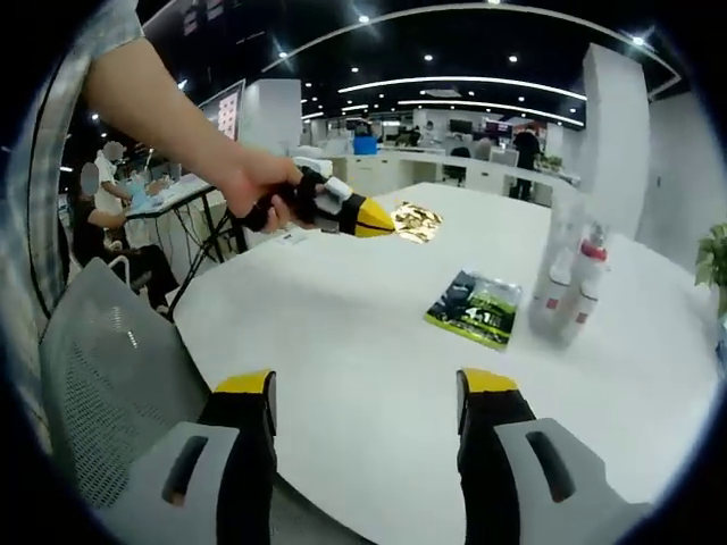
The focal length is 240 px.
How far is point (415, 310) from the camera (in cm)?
31.8
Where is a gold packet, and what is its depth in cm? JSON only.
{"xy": [417, 224], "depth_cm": 28.7}
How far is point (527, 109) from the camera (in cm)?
386.7
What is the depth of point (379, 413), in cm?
19.2
